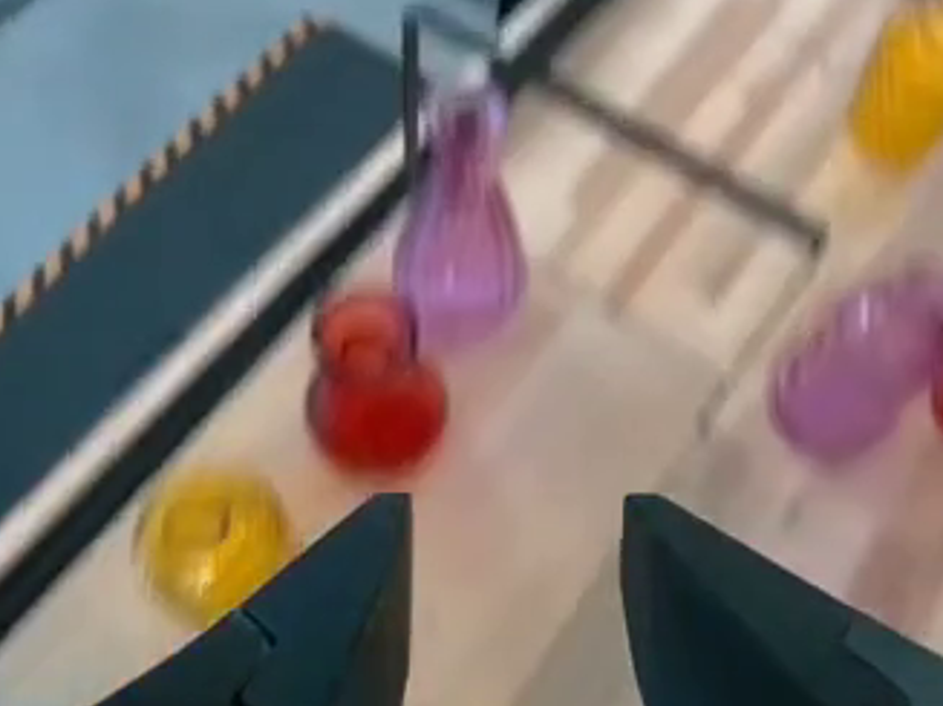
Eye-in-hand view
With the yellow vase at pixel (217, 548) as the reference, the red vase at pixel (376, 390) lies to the right in the picture.
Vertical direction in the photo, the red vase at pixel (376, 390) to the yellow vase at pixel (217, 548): down.
